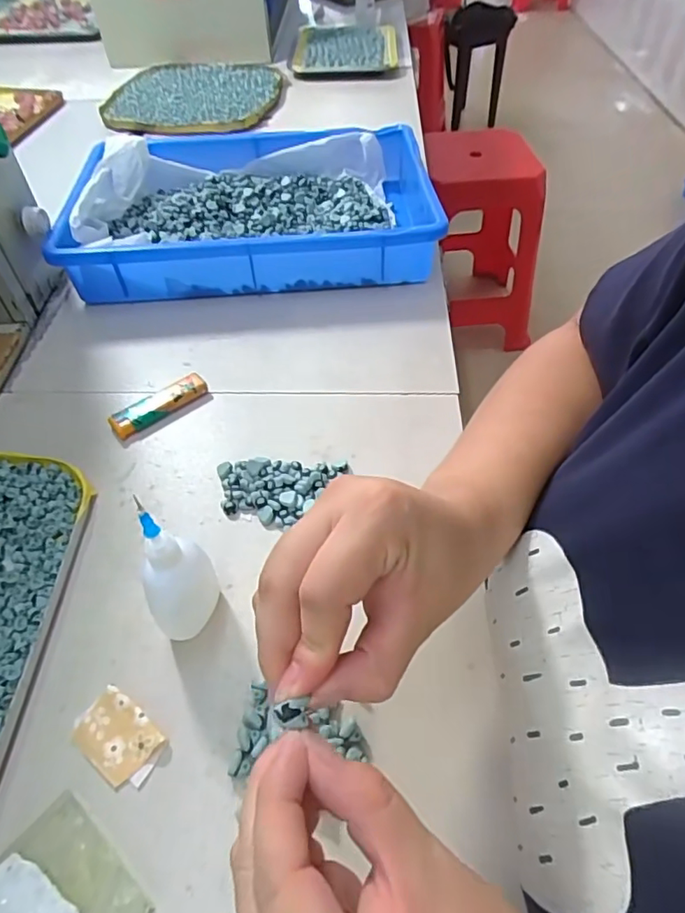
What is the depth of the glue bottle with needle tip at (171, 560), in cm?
29.0
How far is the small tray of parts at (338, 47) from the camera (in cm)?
96.5
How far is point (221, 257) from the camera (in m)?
0.538
